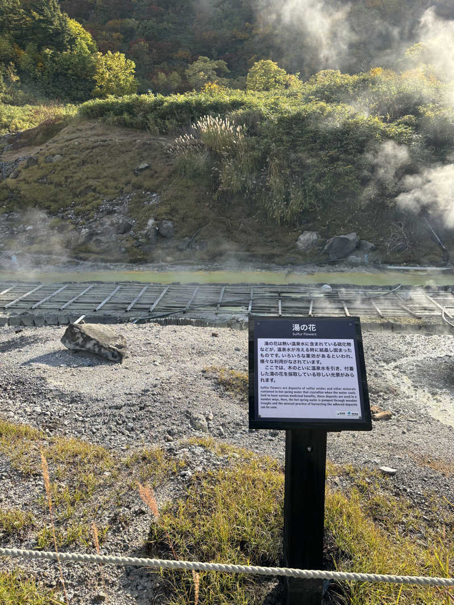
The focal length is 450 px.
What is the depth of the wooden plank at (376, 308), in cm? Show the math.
Endpoints: (370, 298), (382, 318)
Physical size ≈ 40.7 cm
Size in pixels = √((382 − 370)² + (318 − 298)²) = 23 px
Distance from the camera = focal length × physical size ÷ size in pixels = 450 × 40.7 ÷ 23 = 796.3 cm
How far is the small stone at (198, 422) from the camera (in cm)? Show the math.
Endpoints: (199, 413), (199, 431)
Physical size ≈ 17.4 cm
Size in pixels = 431 − 413 = 18 px
Distance from the camera = focal length × physical size ÷ size in pixels = 450 × 17.4 ÷ 18 = 435.0 cm
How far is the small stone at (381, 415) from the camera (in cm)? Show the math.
Endpoints: (372, 417), (392, 414)
Physical size ≈ 21.0 cm
Size in pixels = √((392 − 372)² + (417 − 414)²) = 20 px
Distance from the camera = focal length × physical size ÷ size in pixels = 450 × 21.0 ÷ 20 = 472.5 cm
